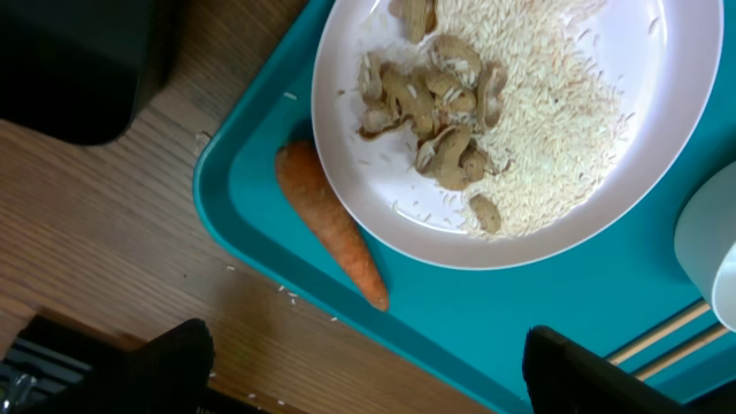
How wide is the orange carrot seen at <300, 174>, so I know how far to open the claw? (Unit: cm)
Something like 2.0 cm.
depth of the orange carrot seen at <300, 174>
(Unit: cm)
18.1 cm or so.
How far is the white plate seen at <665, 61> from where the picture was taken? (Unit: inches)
The camera is 7.1 in from the white plate seen at <665, 61>.
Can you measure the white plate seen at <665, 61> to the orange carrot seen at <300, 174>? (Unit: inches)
Close to 7.3 in.
